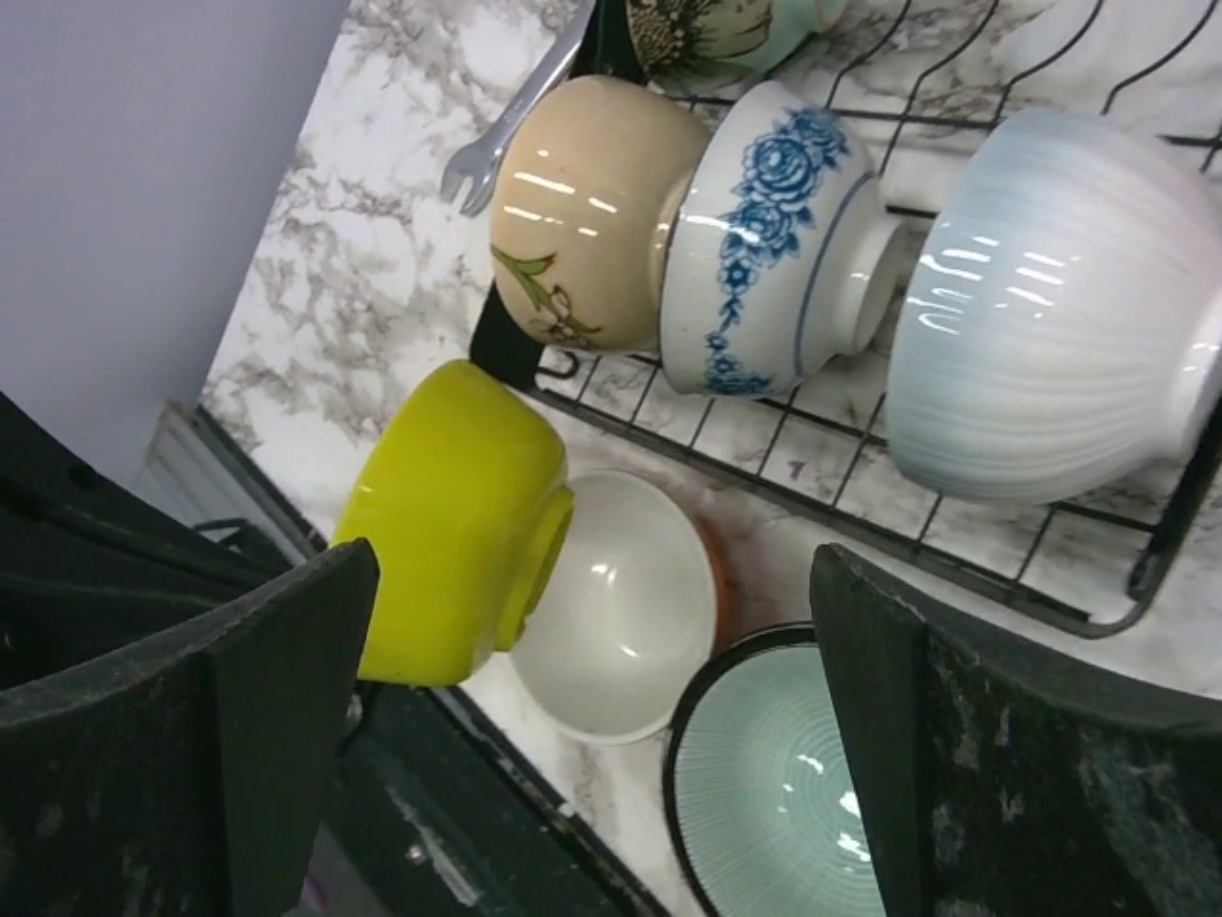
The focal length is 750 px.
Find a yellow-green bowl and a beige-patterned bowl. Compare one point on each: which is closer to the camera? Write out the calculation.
Yellow-green bowl: pixel (461, 501), depth ≈ 20.9 cm
Beige-patterned bowl: pixel (600, 163), depth ≈ 27.3 cm
Compare the depths: 20.9 < 27.3
Closer to the camera: yellow-green bowl
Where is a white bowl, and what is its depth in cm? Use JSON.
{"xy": [1054, 354], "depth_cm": 18.1}
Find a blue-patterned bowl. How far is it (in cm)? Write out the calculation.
Location: (787, 243)
Opposite edges: (725, 394), (841, 123)
Apparent size = √((841 − 725)² + (394 − 123)²) = 295 px
Physical size ≈ 9.7 cm
Distance from the camera = focal length × physical size ÷ apparent size = 750 × 9.7 ÷ 295 = 24.7 cm
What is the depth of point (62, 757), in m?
0.067
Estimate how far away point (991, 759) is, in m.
0.077
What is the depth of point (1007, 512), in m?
0.286
